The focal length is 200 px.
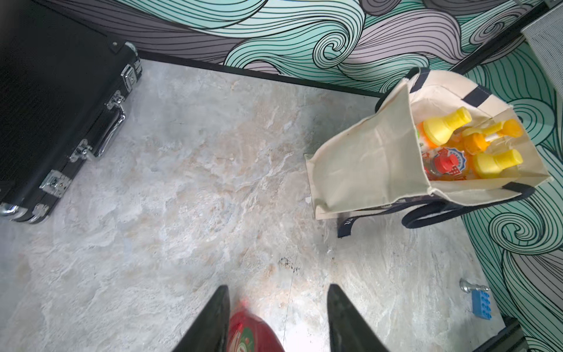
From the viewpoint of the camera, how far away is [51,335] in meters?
0.251

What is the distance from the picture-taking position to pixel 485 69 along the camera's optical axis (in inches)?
24.57

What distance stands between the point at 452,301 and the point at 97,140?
85.3 centimetres

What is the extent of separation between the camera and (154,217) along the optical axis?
13.10 inches

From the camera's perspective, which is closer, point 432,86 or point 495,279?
point 432,86

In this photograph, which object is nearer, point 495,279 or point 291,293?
point 291,293

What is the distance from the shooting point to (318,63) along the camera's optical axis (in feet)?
1.855

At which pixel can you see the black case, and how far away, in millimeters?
(45,106), 271 millimeters

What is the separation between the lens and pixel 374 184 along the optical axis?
0.992 feet

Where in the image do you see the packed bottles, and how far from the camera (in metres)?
(448,124), 0.348 metres

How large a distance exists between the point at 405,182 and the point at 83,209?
1.531 feet

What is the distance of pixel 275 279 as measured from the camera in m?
0.372

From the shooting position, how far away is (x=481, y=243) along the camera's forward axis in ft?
2.130

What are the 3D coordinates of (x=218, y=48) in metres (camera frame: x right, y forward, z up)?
(-0.140, 0.466, 0.291)

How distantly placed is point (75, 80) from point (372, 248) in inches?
24.88

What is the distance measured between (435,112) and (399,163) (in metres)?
0.235

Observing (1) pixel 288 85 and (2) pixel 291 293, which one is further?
(1) pixel 288 85

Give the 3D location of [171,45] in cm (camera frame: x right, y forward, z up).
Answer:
(-23.4, 43.6, 28.0)

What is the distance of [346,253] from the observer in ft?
1.452
